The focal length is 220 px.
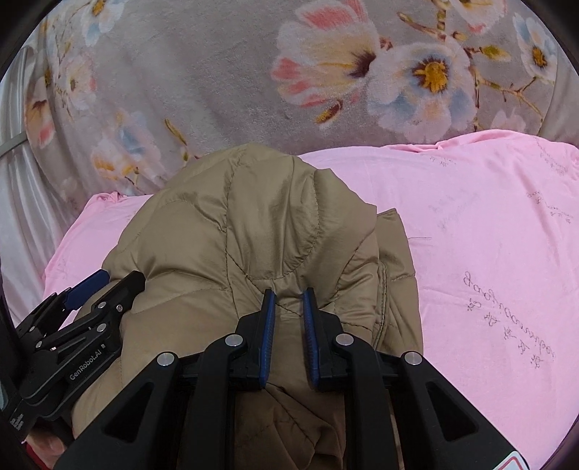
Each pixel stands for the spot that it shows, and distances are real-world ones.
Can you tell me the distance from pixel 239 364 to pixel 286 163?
0.365 feet

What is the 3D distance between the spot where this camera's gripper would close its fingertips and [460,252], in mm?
151

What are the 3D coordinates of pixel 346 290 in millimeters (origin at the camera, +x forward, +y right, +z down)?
(111, 28, 24)

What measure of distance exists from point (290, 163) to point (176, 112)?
33.3 centimetres

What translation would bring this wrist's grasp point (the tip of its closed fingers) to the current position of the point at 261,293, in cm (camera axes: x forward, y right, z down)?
(-1.2, -1.7, -1.0)

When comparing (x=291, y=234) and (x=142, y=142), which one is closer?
(x=291, y=234)

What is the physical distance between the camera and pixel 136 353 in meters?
0.075

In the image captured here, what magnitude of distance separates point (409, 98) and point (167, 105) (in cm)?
41.6

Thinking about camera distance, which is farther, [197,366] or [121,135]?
[121,135]

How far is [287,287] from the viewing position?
11.5cm

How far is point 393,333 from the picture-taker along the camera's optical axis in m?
0.099

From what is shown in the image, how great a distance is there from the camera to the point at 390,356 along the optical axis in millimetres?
69

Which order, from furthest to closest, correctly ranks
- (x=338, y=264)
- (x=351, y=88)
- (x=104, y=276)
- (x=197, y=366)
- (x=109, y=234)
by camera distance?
(x=109, y=234) > (x=351, y=88) > (x=104, y=276) > (x=338, y=264) > (x=197, y=366)

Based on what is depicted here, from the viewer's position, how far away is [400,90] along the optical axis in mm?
264

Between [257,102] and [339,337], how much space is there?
35.4 centimetres

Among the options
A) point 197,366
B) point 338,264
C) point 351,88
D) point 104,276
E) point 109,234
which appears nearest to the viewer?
point 197,366

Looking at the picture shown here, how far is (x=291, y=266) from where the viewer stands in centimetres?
11.5

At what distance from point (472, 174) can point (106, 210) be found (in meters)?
0.726

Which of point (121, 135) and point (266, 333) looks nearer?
point (266, 333)

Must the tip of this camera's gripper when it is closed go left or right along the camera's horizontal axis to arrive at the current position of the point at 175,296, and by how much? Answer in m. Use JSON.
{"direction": "left", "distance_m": 0.061}

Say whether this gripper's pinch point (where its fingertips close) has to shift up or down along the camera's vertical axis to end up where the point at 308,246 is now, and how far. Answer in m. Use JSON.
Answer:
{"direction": "up", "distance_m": 0.035}

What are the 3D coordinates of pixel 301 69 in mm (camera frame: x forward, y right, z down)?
(261, 16, -258)

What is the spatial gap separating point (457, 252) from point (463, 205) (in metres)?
0.073

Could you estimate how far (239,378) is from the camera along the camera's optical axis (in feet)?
0.202

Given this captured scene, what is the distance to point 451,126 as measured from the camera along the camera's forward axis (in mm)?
289

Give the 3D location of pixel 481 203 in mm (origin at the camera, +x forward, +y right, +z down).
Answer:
(185, 218, -45)

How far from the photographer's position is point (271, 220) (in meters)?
0.119
